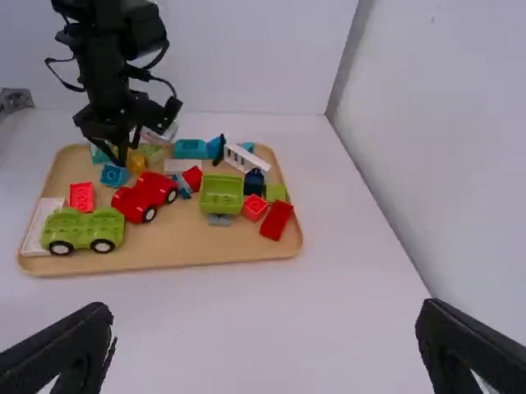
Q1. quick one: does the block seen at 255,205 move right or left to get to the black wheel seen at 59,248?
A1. left

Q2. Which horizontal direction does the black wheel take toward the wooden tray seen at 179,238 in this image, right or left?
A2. right

